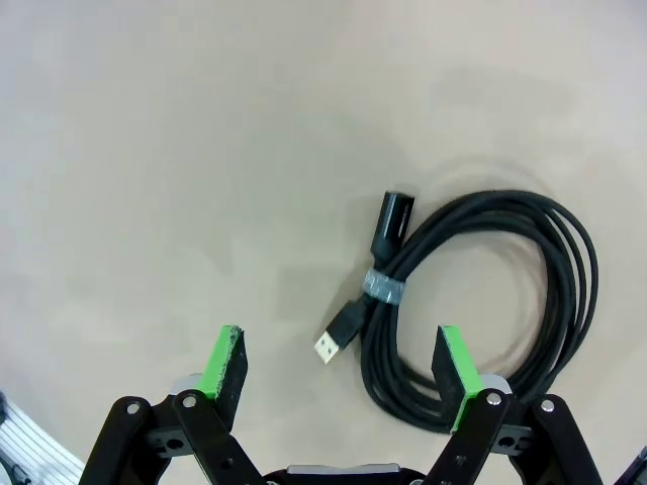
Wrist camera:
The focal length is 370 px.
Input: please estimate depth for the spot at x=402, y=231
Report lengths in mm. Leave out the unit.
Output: 169
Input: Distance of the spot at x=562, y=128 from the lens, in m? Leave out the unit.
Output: 0.170
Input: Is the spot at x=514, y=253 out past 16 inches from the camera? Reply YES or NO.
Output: NO
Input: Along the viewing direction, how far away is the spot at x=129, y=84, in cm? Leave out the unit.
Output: 17.3
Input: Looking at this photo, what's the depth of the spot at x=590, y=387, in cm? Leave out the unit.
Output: 19.2
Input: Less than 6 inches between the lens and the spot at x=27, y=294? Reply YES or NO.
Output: NO
